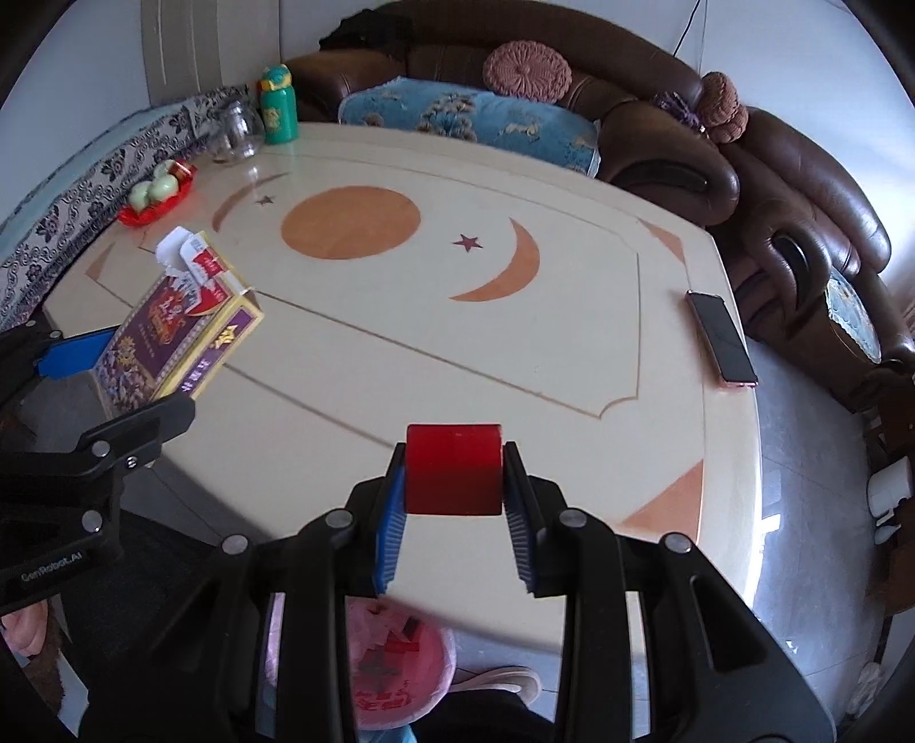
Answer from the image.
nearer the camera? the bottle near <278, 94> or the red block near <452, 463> the red block
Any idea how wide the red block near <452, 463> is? 30 mm
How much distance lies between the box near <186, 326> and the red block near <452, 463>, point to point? 111 mm
